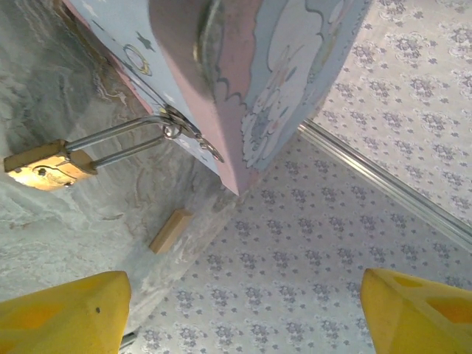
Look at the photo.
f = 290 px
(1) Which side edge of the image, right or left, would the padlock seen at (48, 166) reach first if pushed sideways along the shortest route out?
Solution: left
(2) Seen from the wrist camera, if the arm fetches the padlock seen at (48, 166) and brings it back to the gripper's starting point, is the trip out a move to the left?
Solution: yes
